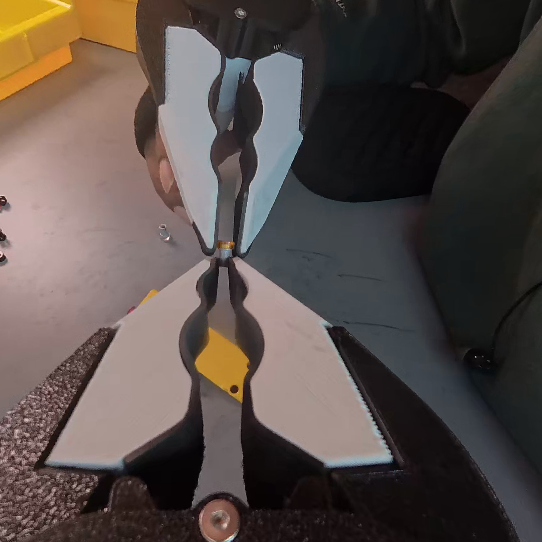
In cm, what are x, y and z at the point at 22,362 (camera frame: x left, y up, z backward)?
(14.8, -5.5, -18.7)

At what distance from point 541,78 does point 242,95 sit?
0.552 ft

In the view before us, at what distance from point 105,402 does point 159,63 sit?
0.475 feet

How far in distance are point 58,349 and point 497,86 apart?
320 mm

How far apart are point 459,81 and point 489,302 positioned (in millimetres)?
282

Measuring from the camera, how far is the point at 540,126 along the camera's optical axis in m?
0.219

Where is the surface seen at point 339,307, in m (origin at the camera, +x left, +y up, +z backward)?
(-0.043, -0.027, -0.241)

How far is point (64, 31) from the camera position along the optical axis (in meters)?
0.342

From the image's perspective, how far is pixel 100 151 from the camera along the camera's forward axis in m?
0.303

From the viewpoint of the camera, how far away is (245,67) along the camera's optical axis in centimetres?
19.3

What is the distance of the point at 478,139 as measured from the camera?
255 mm

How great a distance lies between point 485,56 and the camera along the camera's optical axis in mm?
362

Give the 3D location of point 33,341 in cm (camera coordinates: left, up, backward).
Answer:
(14.6, -4.4, -19.5)

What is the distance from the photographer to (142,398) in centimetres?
7.1

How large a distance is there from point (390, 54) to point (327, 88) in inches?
2.38

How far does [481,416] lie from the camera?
0.689 ft

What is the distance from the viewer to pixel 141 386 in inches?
2.90
